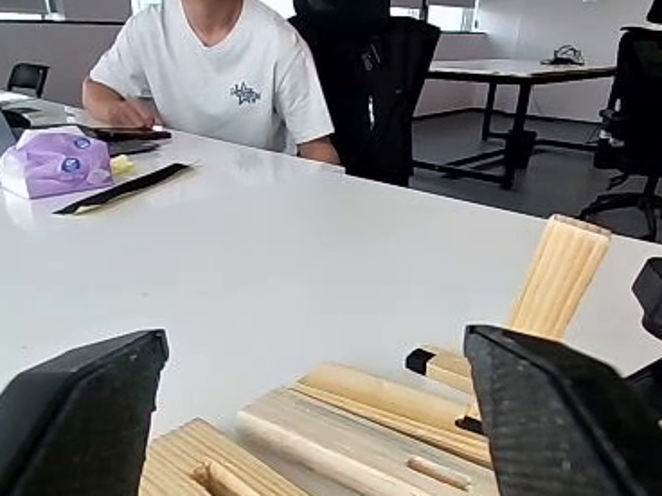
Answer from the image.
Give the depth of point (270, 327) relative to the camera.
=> Approximately 41.7 cm
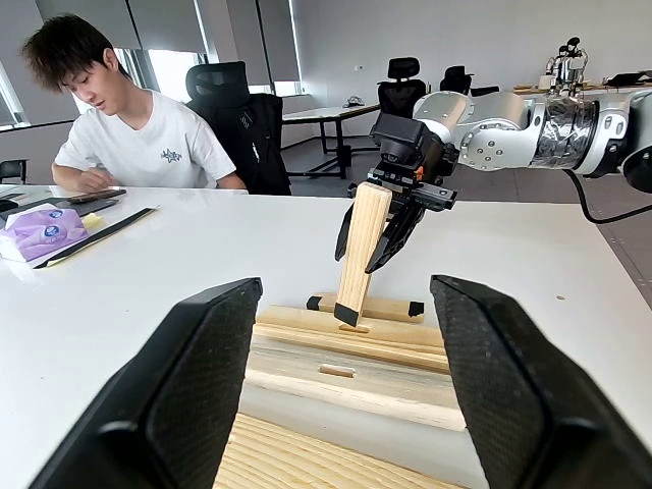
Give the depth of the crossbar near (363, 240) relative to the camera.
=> Approximately 25.1 cm
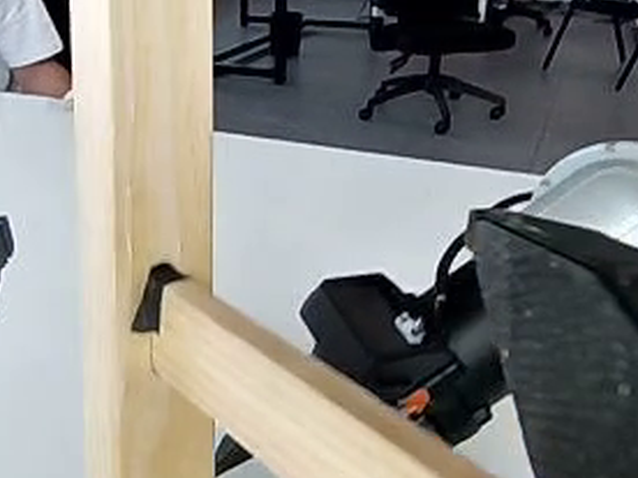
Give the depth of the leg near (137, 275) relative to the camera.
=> Approximately 17.8 cm
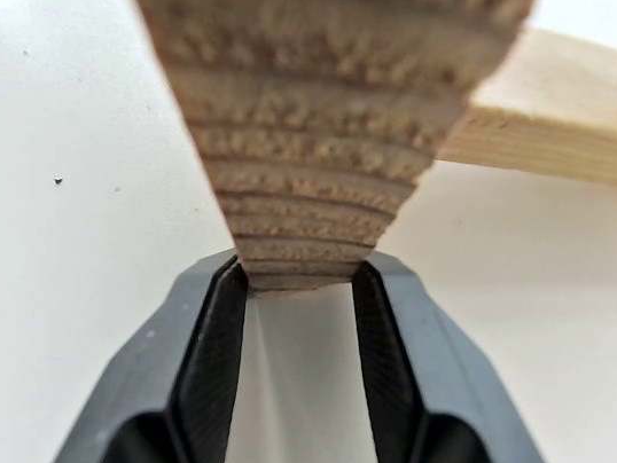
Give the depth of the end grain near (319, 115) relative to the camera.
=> Approximately 4.7 cm
